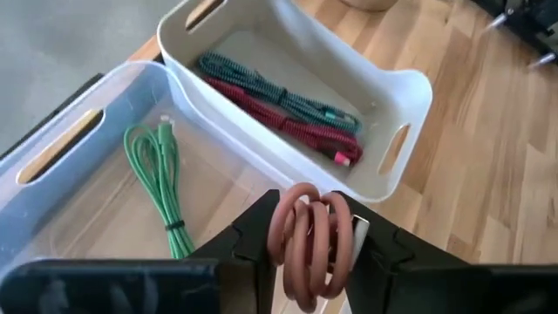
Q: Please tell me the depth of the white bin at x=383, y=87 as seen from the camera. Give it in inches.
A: 10.6
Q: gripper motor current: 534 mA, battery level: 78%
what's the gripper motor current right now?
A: the gripper motor current is 534 mA.
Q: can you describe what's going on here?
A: a black gripper is holding a pinkish-brown coiled cord above a wooden surface. below it are two open bins, a see-through one with a green cord inside and a white one with a dark teal cord and a red cord.
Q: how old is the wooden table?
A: i can't tell its age from a photo.
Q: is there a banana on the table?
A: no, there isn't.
